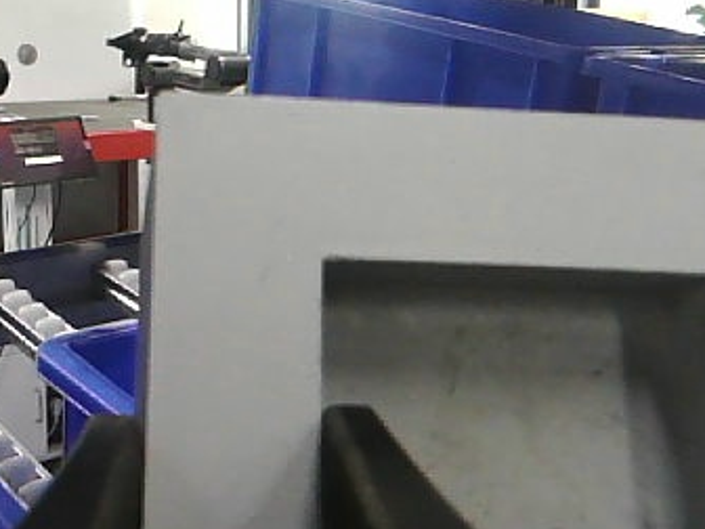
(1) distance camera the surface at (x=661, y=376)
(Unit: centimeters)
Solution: 14.6 cm
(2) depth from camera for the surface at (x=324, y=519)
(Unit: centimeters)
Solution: 11.4 cm
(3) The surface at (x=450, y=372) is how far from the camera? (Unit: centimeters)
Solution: 14.0 cm
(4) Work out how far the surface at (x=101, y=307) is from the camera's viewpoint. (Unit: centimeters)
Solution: 110.1 cm
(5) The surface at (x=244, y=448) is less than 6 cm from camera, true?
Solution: no
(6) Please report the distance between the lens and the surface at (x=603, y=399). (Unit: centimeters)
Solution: 14.4 cm
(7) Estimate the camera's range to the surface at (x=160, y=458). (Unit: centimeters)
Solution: 11.3 cm
